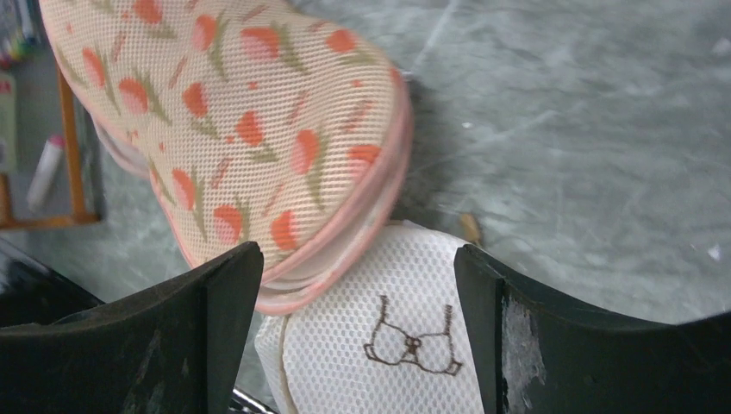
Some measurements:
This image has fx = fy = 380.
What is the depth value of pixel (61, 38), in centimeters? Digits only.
27.3

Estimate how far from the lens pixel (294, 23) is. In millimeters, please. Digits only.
221

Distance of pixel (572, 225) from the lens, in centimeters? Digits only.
19.9

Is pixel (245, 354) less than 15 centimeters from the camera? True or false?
False

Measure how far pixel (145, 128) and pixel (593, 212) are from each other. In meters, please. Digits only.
0.289

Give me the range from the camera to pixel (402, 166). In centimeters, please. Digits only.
19.5

